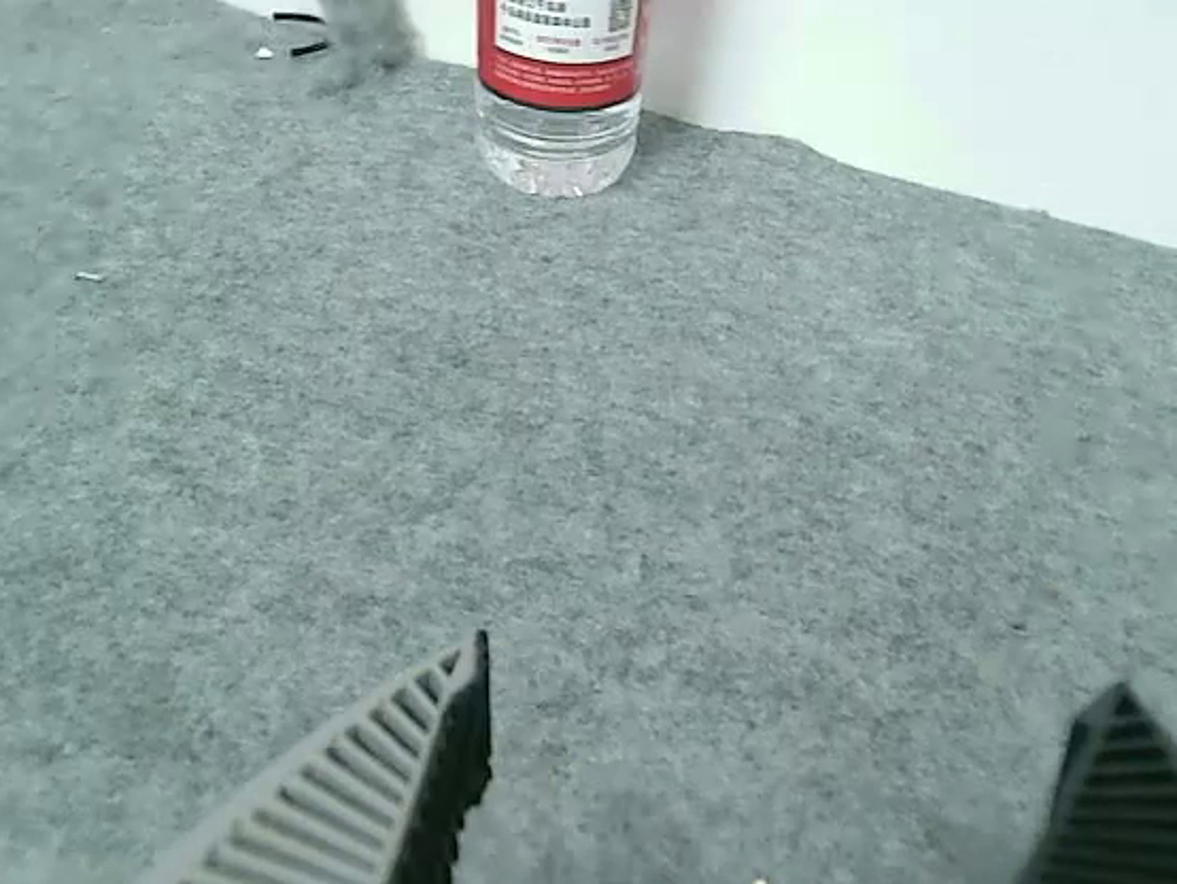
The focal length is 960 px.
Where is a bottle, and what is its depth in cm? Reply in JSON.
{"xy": [557, 90], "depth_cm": 33.6}
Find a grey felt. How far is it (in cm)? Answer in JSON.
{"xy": [812, 470], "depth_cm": 27.5}
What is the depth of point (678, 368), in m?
0.301
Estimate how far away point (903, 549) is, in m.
0.258
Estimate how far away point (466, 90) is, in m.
0.418
